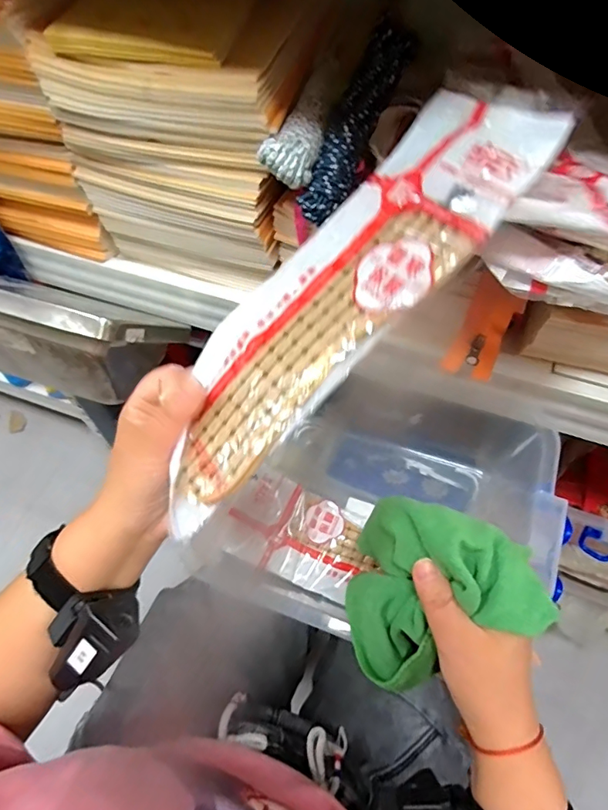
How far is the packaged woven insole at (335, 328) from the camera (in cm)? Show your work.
Endpoints: (572, 111), (173, 536)
Physical span ≈ 35.5 cm
Span in pixels = √((572 - 173)² + (536 - 111)²) = 583 px
Focal length ≈ 480 px
Depth = focal length · physical span / span in pixels = 480 · 35.5 / 583 = 29.2 cm
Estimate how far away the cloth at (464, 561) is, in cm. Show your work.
Endpoints: (344, 604), (555, 604)
Physical span ≈ 14.2 cm
Span in pixels = 555 - 344 = 211 px
Depth = focal length · physical span / span in pixels = 480 · 14.2 / 211 = 32.3 cm
